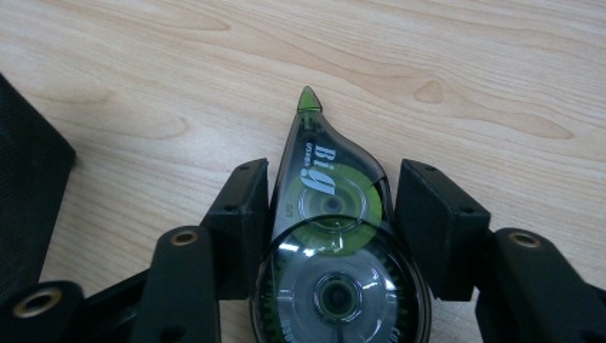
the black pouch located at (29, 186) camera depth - 94 mm
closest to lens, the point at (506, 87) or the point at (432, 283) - The point at (432, 283)
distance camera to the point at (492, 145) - 124 mm
